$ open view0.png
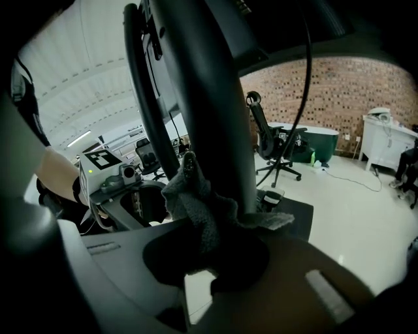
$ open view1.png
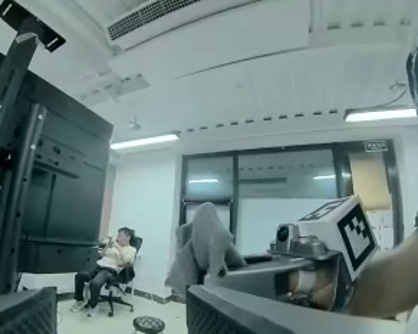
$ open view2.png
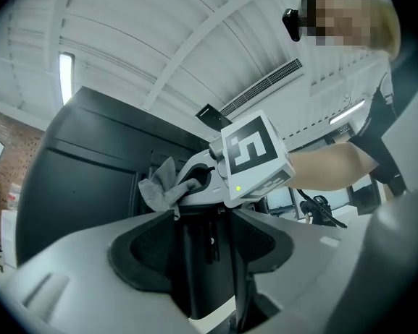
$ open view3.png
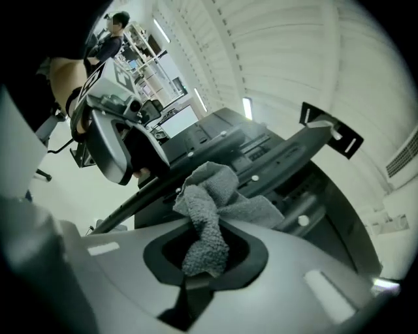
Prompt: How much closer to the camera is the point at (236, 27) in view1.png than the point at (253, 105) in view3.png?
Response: 0.40 metres

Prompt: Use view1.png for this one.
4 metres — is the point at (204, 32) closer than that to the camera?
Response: yes

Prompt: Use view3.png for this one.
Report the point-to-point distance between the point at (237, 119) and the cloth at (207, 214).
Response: about 0.53 metres

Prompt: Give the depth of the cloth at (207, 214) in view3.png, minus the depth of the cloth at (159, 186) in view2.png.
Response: -0.09 metres

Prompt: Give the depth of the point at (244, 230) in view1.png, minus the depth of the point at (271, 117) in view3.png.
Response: 2.00 metres

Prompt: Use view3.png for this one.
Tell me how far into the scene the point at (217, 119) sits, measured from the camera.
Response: about 0.55 metres

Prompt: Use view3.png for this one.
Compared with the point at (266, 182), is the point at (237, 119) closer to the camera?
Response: no

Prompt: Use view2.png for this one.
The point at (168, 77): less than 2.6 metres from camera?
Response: yes

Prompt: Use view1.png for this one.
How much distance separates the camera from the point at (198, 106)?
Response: about 3.16 metres

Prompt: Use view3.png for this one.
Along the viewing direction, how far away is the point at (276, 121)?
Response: about 1.62 metres

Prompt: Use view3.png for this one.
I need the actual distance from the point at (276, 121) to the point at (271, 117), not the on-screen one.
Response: about 0.15 metres

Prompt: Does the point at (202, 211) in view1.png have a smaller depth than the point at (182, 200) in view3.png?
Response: no

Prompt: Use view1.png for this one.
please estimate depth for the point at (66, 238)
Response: about 0.62 metres

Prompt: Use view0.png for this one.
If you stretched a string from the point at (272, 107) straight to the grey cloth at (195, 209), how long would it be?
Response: about 2.59 metres

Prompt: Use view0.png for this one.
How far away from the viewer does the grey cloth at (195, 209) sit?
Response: about 0.09 metres

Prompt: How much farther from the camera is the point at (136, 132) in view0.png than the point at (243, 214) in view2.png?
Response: 3.79 metres

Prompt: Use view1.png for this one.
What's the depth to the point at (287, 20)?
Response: about 1.48 metres

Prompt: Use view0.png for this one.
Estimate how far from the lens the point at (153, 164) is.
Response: about 2.32 metres

